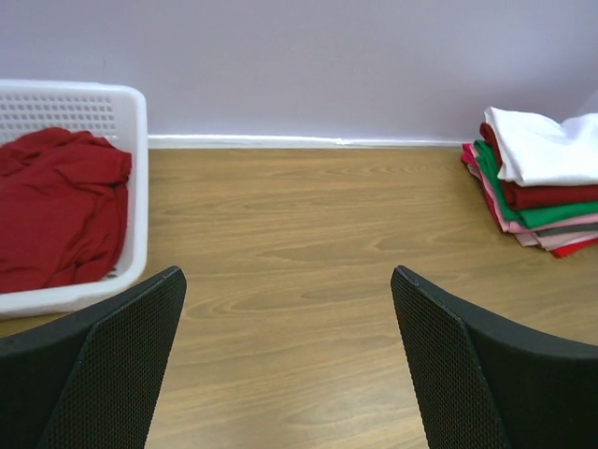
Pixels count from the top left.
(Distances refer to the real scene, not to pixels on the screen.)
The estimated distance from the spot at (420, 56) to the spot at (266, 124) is 30 centimetres.
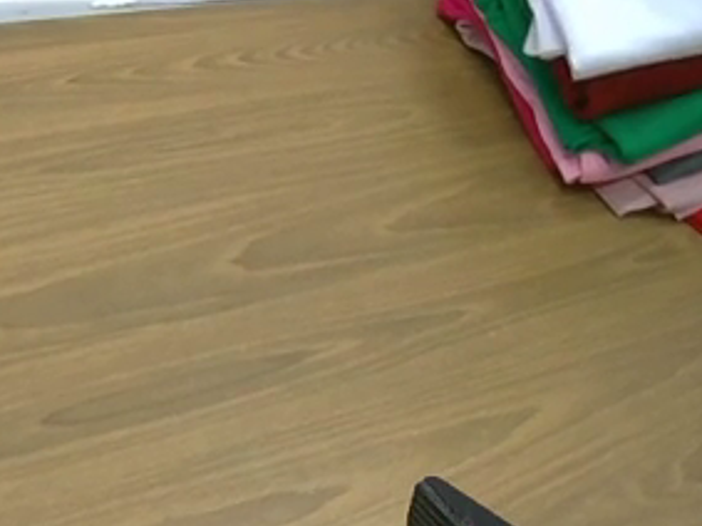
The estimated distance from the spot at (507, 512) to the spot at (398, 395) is 8 centimetres.
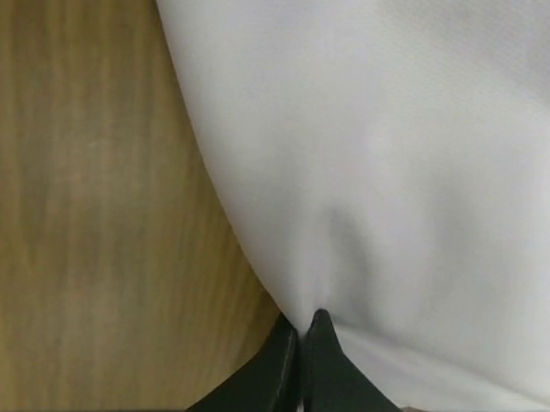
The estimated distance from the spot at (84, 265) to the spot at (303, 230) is 6 centimetres.
